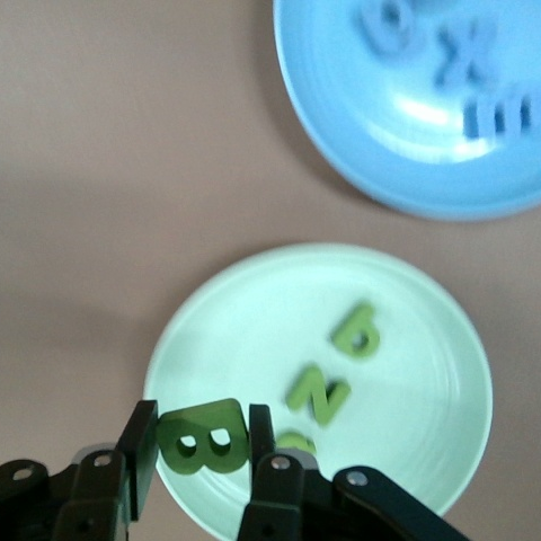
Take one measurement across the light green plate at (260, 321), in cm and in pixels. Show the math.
Real size ≈ 18.5 cm
Opposite edges: (188, 299), (491, 419)
Apparent size = sqrt((491 - 188)^2 + (419 - 299)^2) = 326 px
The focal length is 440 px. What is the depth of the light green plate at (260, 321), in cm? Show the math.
Distance from the camera = focal length * real size / apparent size = 440 * 18.5 / 326 = 25.0 cm
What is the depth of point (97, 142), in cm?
24.8
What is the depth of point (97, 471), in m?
0.112
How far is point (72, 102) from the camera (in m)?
0.244
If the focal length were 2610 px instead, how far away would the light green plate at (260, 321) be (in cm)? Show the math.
Distance from the camera = focal length * real size / apparent size = 2610 * 18.5 / 326 = 148.1 cm
